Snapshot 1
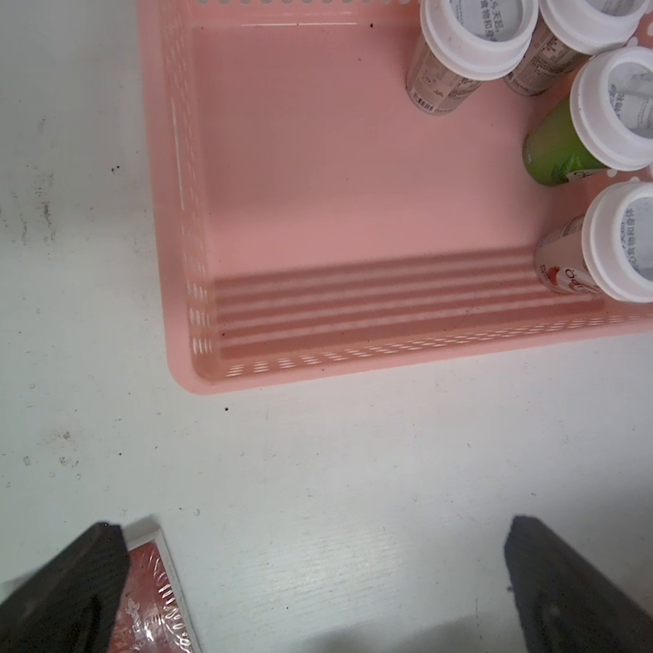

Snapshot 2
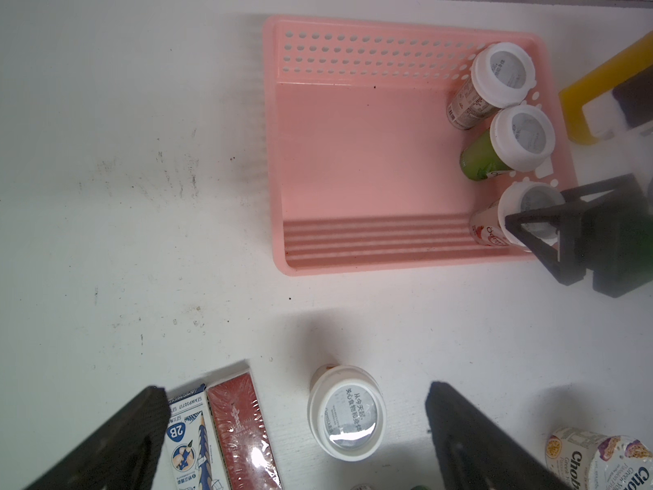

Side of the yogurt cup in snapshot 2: right.
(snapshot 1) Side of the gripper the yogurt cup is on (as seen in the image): right
